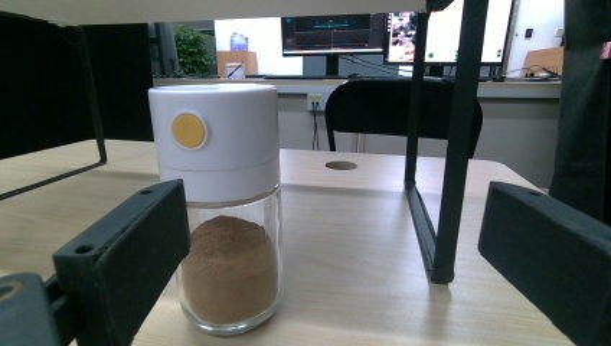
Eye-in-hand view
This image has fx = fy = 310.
1. What's the actual width across the round yellow button in mm? No need to be exact. Write numbers in words.
Fourteen millimetres.
2. how far away is the round yellow button from the camera in this shot
(Unit: mm) No need to be exact. Write numbers in words.
One hundred twenty-seven millimetres.
